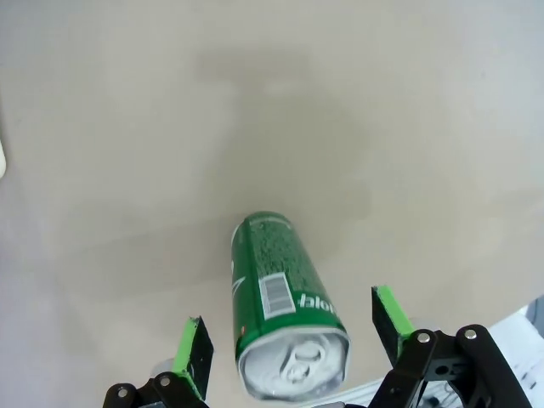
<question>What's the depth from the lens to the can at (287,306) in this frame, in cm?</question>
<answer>12.3</answer>
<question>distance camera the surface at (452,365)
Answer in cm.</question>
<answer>8.5</answer>
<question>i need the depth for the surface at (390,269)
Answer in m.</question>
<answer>0.278</answer>
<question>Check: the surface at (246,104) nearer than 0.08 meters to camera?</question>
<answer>No.</answer>
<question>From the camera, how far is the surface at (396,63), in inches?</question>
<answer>8.2</answer>
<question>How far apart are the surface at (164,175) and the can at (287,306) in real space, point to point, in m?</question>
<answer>0.148</answer>
